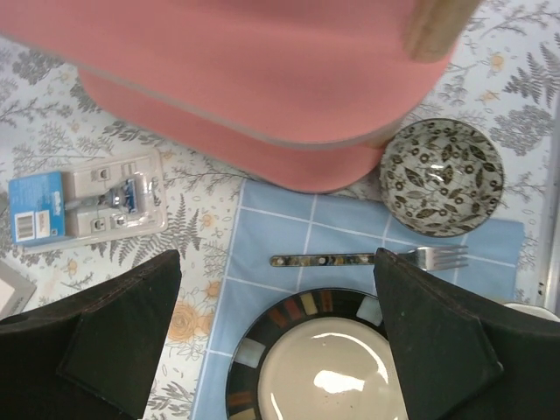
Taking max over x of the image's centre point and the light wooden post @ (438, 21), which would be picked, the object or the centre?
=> the object
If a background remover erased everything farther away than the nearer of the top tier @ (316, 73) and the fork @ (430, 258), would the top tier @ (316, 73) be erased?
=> no
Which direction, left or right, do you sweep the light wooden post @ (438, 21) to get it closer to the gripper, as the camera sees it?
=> left
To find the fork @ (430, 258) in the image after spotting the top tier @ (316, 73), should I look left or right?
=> right
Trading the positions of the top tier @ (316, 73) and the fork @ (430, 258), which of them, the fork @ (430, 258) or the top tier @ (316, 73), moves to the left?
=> the fork
